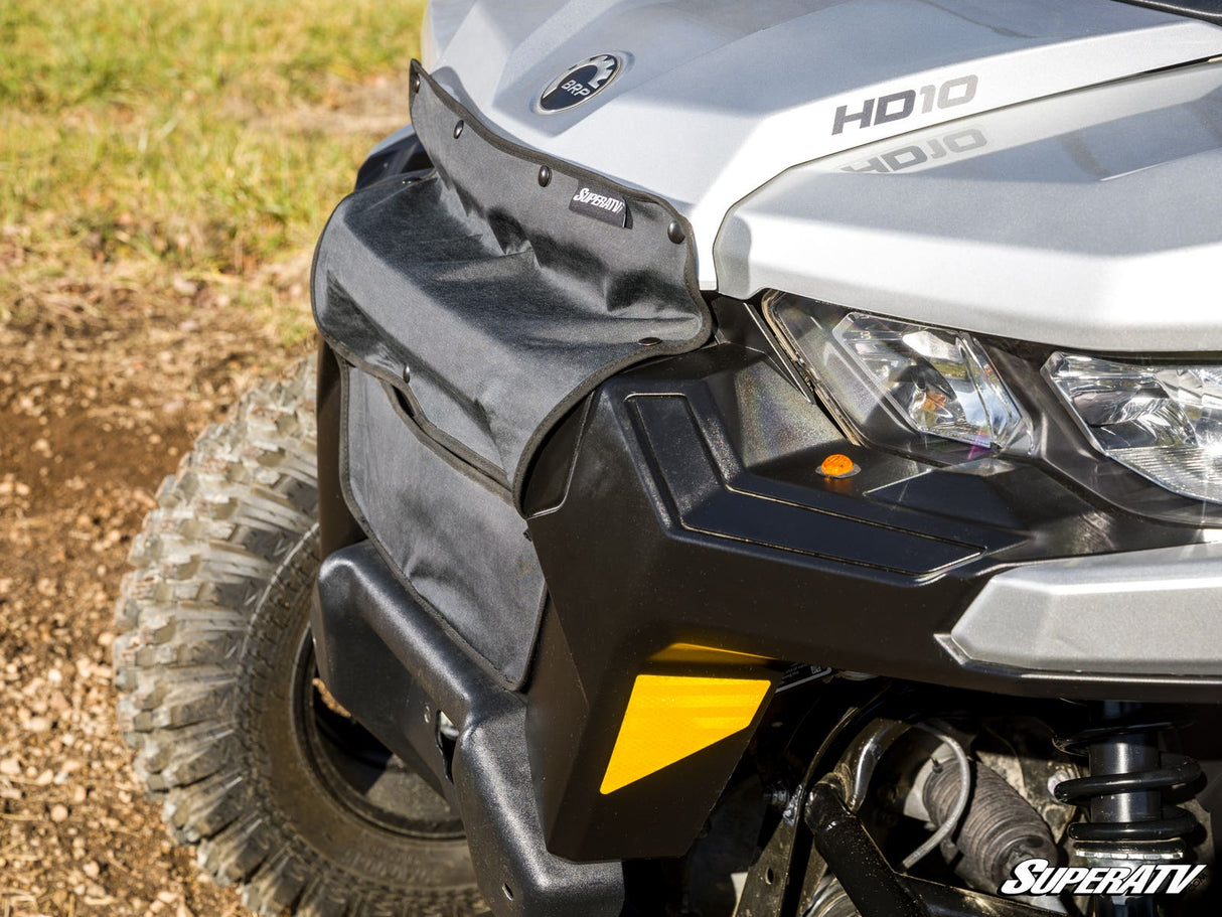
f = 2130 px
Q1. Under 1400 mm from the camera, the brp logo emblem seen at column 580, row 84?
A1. No

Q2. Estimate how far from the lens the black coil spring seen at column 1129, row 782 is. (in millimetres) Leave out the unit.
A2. 1876

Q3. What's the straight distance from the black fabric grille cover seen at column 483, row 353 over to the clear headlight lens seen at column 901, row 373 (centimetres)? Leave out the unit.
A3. 37.9

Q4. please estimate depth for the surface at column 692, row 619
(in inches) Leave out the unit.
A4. 68.9

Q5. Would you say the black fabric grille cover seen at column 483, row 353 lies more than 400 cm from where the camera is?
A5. No

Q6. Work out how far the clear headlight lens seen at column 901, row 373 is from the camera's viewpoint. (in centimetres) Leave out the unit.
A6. 178.2

